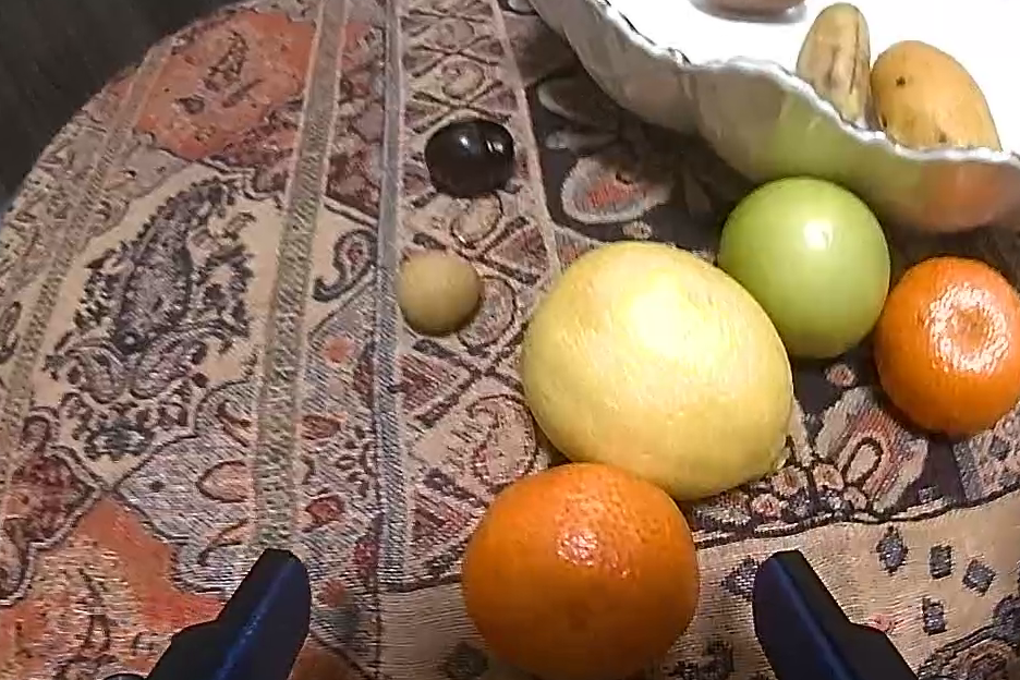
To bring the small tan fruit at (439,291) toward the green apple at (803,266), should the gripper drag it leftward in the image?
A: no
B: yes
A
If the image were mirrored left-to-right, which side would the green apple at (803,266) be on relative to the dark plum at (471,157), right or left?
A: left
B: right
A
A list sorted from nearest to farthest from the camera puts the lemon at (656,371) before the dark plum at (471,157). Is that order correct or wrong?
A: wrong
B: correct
B
